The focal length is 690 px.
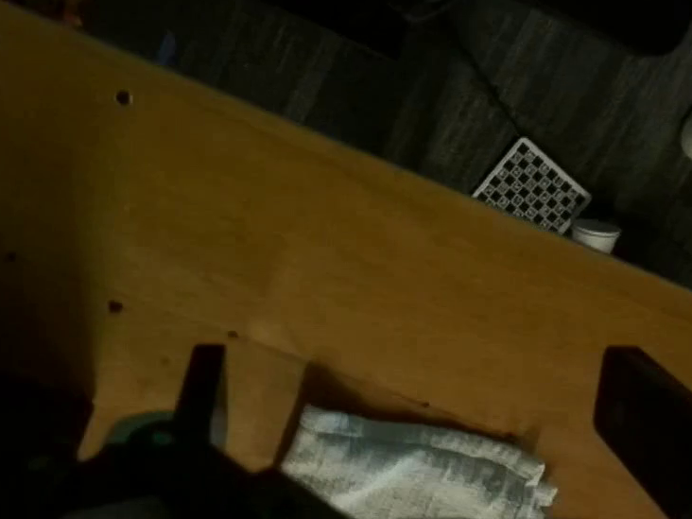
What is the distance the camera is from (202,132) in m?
0.42

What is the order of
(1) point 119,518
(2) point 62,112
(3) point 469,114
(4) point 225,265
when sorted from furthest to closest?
1. (3) point 469,114
2. (4) point 225,265
3. (2) point 62,112
4. (1) point 119,518

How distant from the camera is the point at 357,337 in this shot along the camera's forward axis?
1.532ft

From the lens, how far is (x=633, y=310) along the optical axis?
1.639 feet

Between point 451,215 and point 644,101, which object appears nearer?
point 451,215

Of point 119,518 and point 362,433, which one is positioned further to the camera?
point 362,433

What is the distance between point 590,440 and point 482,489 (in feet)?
0.30

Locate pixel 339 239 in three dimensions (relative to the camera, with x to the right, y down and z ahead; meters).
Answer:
(-0.005, -0.013, 0.449)

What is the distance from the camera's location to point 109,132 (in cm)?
40.6

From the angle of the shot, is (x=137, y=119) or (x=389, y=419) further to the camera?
(x=389, y=419)

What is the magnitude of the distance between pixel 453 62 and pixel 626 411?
1304 millimetres

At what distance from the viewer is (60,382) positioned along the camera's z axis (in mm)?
435

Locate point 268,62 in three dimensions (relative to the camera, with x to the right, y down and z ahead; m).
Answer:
(-0.150, -0.378, 1.331)

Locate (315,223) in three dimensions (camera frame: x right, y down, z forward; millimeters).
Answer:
(-20, -23, 444)

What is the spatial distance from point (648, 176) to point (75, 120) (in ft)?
4.52

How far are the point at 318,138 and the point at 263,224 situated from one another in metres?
0.06

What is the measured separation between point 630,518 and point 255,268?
0.34 m

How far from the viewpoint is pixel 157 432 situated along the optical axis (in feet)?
0.36

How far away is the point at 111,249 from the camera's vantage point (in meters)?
0.42

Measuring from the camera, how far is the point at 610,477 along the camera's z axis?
52.9 centimetres

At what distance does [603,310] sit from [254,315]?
0.789 feet

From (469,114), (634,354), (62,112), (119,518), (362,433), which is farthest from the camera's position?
(469,114)

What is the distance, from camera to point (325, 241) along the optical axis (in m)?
0.45
